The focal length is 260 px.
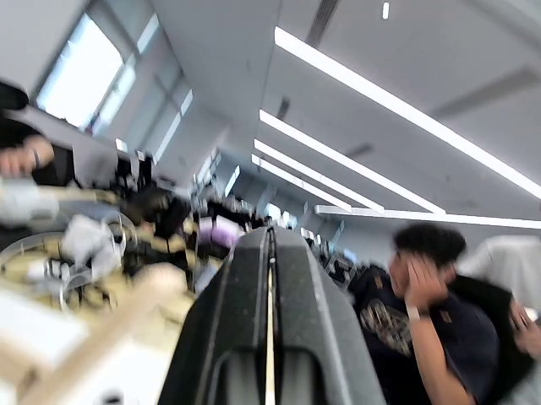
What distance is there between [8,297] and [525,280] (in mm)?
1453

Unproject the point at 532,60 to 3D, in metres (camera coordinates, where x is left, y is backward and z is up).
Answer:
(-1.642, -1.552, 0.988)

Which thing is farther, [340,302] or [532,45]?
[532,45]

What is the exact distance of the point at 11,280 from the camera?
1.376 feet

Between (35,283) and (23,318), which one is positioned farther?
(35,283)

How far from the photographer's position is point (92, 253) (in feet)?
1.78

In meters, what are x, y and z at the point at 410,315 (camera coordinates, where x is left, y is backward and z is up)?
(-0.441, -0.810, -0.312)

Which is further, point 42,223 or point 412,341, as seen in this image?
point 412,341

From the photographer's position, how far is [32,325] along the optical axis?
355mm

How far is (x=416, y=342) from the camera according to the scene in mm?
763

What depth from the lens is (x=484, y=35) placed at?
1.59 m

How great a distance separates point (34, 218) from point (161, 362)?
0.47 m

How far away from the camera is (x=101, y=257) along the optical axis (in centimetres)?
54.3

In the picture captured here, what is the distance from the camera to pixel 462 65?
6.087 feet

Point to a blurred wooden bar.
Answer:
[112, 332]

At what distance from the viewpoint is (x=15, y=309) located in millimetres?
367

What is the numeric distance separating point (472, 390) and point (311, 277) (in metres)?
0.92

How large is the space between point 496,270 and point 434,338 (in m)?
0.51
